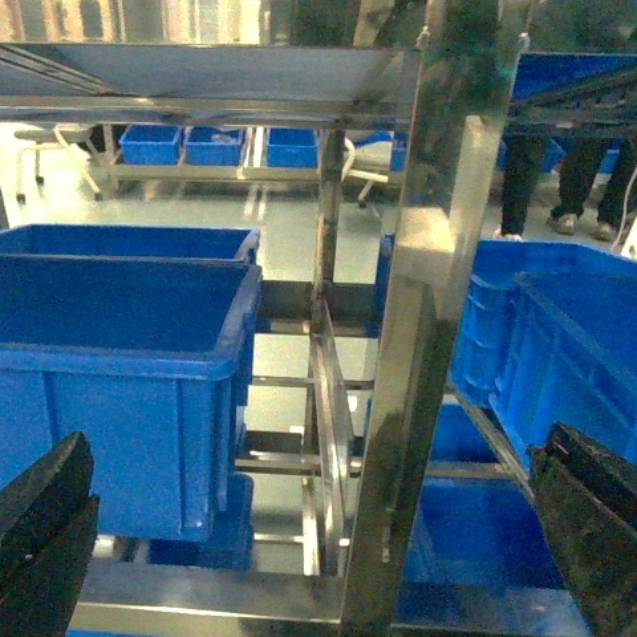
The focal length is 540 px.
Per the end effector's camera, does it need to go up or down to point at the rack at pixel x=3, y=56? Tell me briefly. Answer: Up, as the camera sees it.
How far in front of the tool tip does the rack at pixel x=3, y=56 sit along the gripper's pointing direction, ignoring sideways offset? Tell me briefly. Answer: Something like 235 millimeters.
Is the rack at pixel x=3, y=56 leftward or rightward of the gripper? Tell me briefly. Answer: Looks like left.
